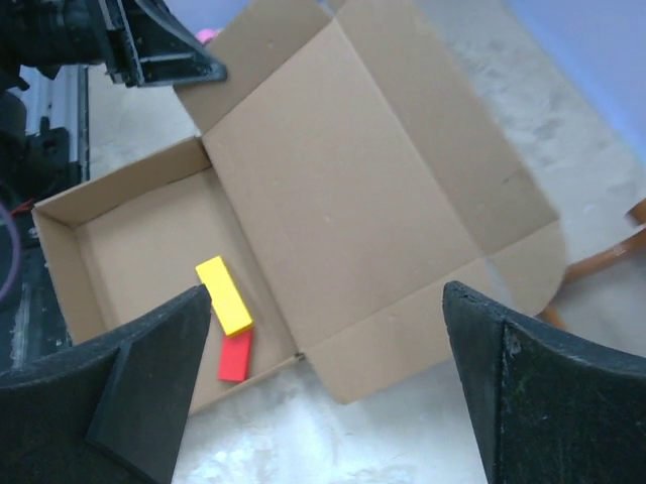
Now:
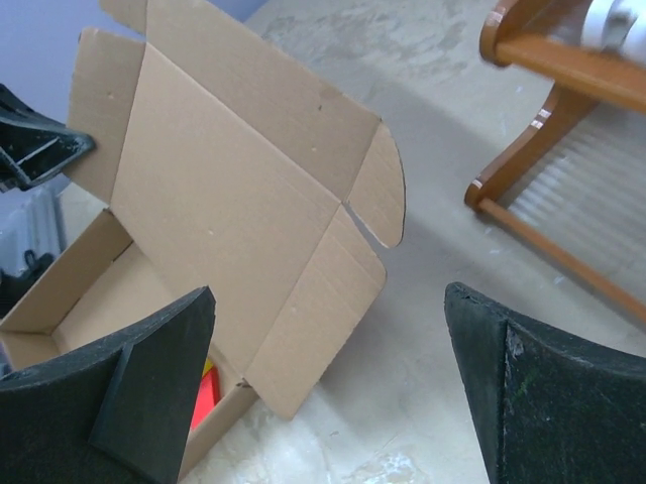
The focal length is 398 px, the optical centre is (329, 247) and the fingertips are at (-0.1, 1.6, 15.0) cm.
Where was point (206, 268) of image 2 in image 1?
[305, 246]
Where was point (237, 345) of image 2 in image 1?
[310, 322]
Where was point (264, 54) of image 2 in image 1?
[474, 111]
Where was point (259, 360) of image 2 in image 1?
[331, 344]
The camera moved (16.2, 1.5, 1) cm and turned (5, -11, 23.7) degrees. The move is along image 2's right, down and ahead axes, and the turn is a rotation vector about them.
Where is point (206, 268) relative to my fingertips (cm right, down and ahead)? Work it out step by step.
Match in image 1: (305, 246)
Lens distortion: small
Without the rotation = (305, 246) rotated by (-5, 11, -23.7) degrees = (388, 274)
Disparity in x = 388 - 206 = 182 px
Pixels from centre = 388 - 329 = 59 px
Depth = (focal length * move right - pixels from centre * move ahead) / disparity = (398 * 16.2 - 59 * 1) / 182 = (6447.6 - 59) / 182 = 6388.6 / 182 = 35.1 cm
Right of the camera = (x - centre x) * depth / focal length = (206 - 329) * 35.1 / 398 = -10.8 cm
Down from the camera = (y - centre y) * depth / focal length = (268 - 247) * 35.1 / 398 = 1.9 cm
From the fingertips = (right, down, depth) - fingertips = (-10.8, 1.9, 35.1) - (-0.1, 1.6, 15.0) = (-10.7, 0.3, 20.1) cm
If I closed now, would that point be between the fingertips? no
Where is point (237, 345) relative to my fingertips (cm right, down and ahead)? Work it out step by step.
Match in image 1: (310, 322)
Lens distortion: small
Without the rotation = (310, 322) rotated by (-5, 11, -23.7) degrees = (426, 345)
Disparity in x = 426 - 237 = 189 px
Pixels from centre = 426 - 329 = 97 px
Depth = (focal length * move right - pixels from centre * move ahead) / disparity = (398 * 16.2 - 97 * 1) / 189 = (6447.6 - 97) / 189 = 6350.6 / 189 = 33.6 cm
Right of the camera = (x - centre x) * depth / focal length = (237 - 329) * 33.6 / 398 = -7.8 cm
Down from the camera = (y - centre y) * depth / focal length = (345 - 247) * 33.6 / 398 = 8.3 cm
From the fingertips = (right, down, depth) - fingertips = (-7.8, 8.3, 33.6) - (-0.1, 1.6, 15.0) = (-7.7, 6.7, 18.6) cm
If I closed now, would that point be between the fingertips? no
